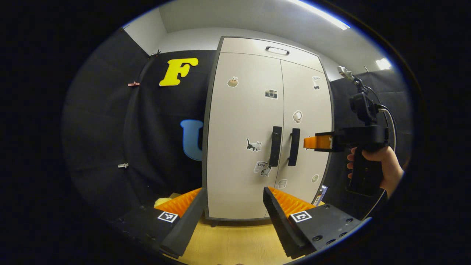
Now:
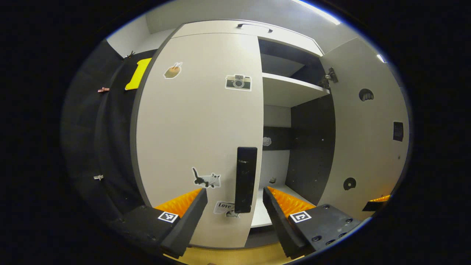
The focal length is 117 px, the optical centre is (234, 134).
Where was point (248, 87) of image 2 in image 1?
[276, 97]
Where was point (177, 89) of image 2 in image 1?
[238, 94]
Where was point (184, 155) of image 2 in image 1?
[243, 131]
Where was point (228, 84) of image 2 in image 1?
[266, 95]
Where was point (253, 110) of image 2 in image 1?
[278, 109]
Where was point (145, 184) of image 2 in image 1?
[209, 152]
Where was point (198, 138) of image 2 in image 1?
[251, 122]
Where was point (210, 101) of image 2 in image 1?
[257, 103]
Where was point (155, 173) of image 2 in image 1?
[220, 143]
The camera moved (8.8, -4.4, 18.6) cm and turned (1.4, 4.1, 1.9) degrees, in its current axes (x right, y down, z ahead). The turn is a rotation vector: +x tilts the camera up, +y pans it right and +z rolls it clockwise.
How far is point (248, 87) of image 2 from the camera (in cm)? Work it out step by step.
In image 1: (276, 97)
Lens distortion: too large to triangulate
Estimated depth ≈ 20.1 cm
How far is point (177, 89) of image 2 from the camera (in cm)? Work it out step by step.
In image 1: (238, 94)
Lens distortion: too large to triangulate
Estimated depth ≈ 18.8 cm
